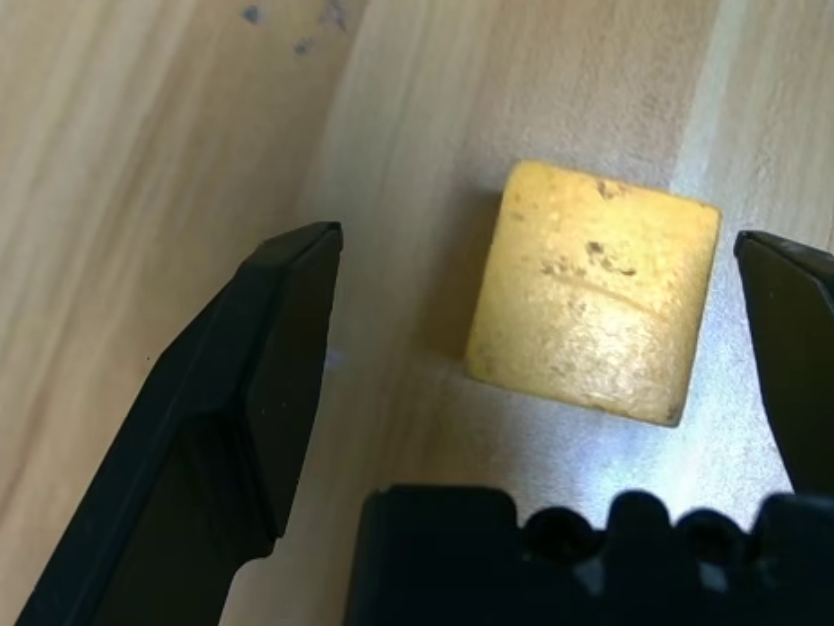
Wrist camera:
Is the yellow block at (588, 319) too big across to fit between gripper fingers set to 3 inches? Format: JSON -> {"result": false}
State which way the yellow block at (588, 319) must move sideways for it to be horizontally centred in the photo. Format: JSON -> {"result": "left"}
